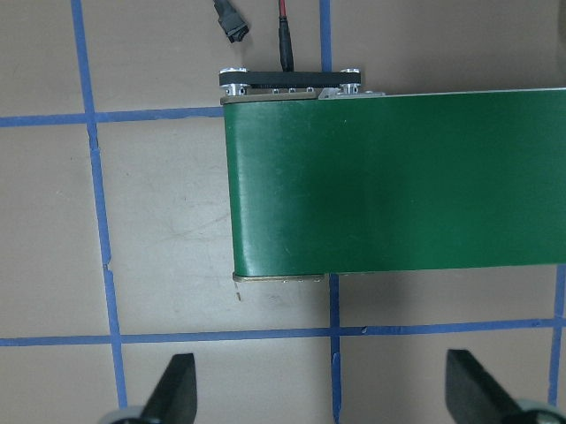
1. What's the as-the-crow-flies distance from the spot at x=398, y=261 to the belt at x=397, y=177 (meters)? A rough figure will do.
0.07
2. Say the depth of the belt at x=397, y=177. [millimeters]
348
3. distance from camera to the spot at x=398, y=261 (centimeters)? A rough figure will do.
36
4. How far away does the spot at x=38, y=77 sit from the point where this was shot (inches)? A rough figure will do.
16
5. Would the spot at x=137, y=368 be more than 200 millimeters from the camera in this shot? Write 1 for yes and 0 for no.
1
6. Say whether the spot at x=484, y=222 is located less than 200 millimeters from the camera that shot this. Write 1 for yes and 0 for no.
0
